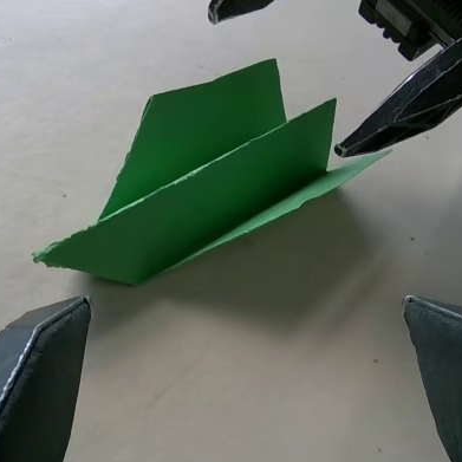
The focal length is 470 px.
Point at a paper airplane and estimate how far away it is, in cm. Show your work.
Pixel: (213, 196)
Edge pixels: (157, 93), (227, 240)
Apparent size = sqrt((227 - 157)^2 + (240 - 93)^2) = 163 px
Real size: about 6.1 cm
Depth = focal length * real size / apparent size = 470 * 6.1 / 163 = 17.6 cm
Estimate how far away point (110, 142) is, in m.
0.20
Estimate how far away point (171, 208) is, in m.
0.16
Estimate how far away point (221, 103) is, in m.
0.19
